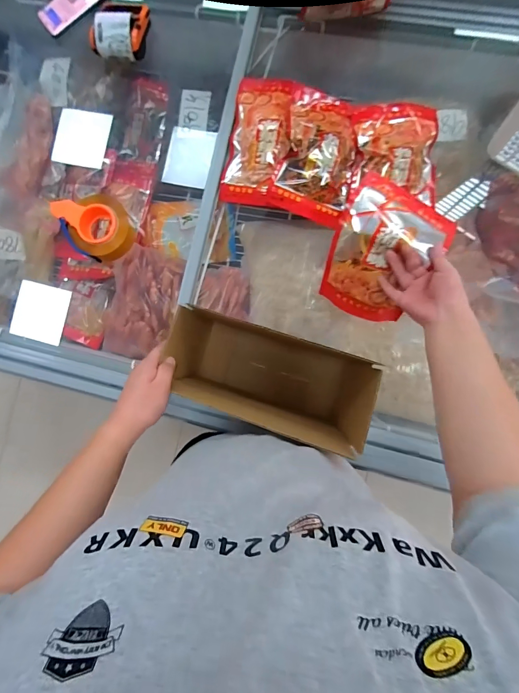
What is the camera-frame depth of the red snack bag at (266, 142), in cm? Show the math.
Edges: (271, 79), (246, 205)
Physical size parallel to the image plane ~ 26.7 cm
Size in pixels = sqrt((271 - 246)**2 + (205 - 79)**2) = 128 px
Focal length ~ 350 px
Distance = focal length * physical size / size in pixels = 350 * 26.7 / 128 = 73.0 cm
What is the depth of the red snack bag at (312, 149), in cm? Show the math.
Edges: (333, 96), (302, 216)
Physical size parallel to the image plane ~ 24.7 cm
Size in pixels = sqrt((333 - 302)**2 + (216 - 96)**2) = 124 px
Distance = focal length * physical size / size in pixels = 350 * 24.7 / 124 = 69.7 cm
